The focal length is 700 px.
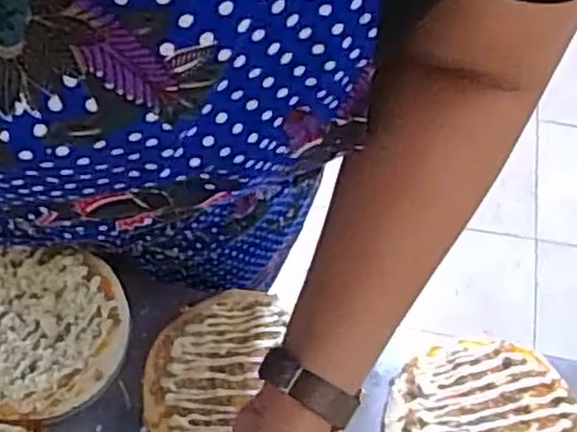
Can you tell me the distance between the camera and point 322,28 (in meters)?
0.248

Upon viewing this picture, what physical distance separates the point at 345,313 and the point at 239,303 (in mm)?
196

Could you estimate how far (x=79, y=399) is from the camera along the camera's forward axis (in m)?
0.516

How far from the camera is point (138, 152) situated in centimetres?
24.7

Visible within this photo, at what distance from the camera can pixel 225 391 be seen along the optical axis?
0.522 m

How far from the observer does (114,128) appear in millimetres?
229

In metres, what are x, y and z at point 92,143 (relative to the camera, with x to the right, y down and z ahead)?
(-0.065, -0.023, 0.233)

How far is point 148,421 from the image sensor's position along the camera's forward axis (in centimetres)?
51.4

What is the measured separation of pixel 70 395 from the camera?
50.7cm

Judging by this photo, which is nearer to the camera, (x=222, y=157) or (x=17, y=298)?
(x=222, y=157)

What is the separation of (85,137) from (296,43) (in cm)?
7.7

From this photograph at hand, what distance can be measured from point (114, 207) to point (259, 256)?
31.0cm

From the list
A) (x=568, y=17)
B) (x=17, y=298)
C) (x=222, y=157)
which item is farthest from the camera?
(x=17, y=298)

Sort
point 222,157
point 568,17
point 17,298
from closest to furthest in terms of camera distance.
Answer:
point 222,157
point 568,17
point 17,298

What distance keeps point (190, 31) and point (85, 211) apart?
0.519 ft

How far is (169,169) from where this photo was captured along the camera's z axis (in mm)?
266

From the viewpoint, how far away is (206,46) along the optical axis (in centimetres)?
21.7

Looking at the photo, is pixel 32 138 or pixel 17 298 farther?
pixel 17 298

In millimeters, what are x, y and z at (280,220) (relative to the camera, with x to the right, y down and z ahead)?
(-8, 5, 604)

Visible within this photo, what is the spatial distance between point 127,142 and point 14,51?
4.4cm

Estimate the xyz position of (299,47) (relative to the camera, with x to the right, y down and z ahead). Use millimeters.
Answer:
(3, -55, 251)

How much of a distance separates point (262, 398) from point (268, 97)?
0.184m
